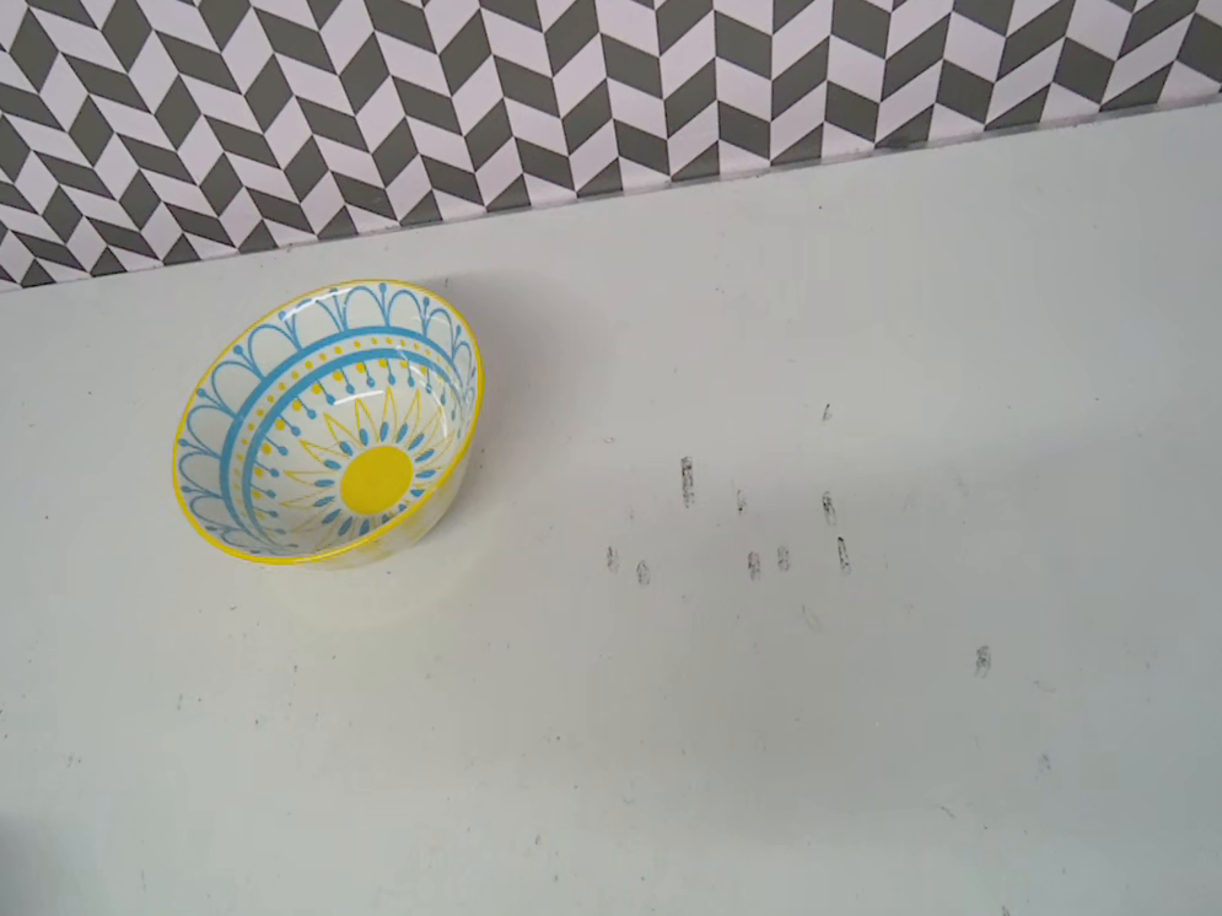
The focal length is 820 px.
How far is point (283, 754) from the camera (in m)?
0.295
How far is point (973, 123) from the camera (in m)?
0.384
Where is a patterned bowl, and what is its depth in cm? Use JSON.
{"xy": [323, 438], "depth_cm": 35.3}
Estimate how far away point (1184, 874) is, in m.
0.222
